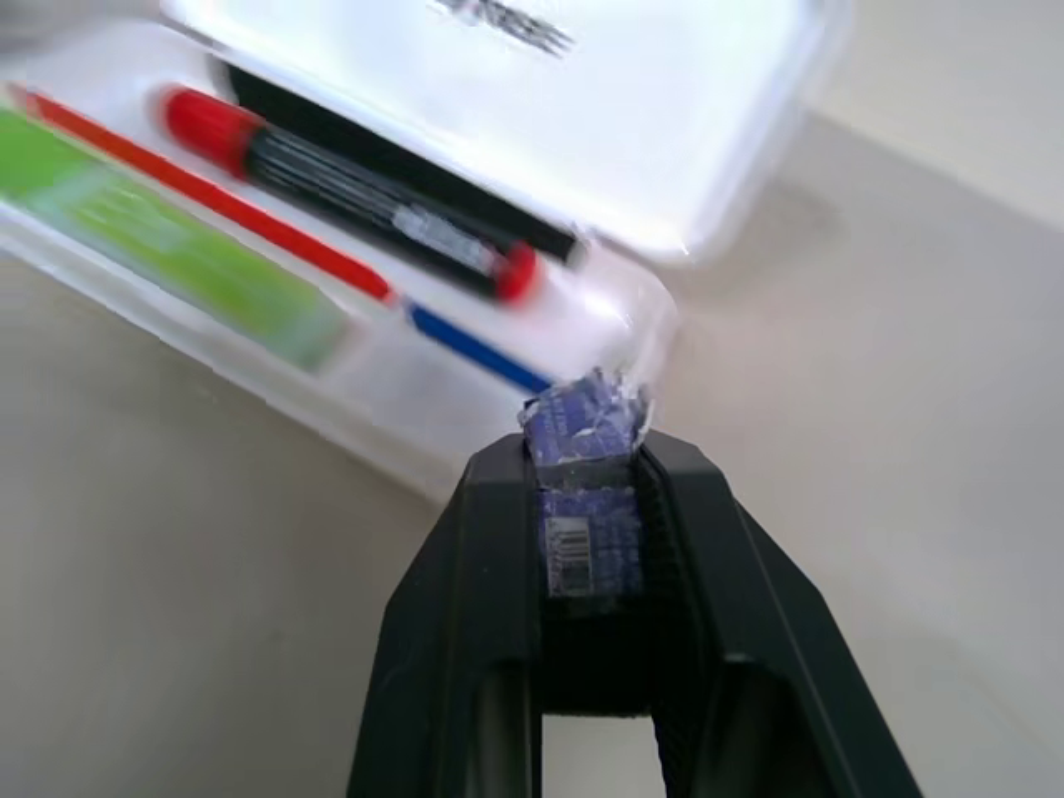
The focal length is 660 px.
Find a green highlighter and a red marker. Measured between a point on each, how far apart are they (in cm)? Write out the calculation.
Green highlighter: at (168, 253), depth ≈ 17.5 cm
Red marker: at (482, 258), depth ≈ 19.7 cm
Offset across the image ≈ 8.3 cm
Depth offset = 19.7 - 17.5 = 2.2 cm
Distance = √(offset across the image² + depth offset²) = √(8.3² + 2.2²) = 8.6 cm
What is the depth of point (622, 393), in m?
0.096
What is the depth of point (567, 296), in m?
0.207
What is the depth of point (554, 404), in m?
0.093
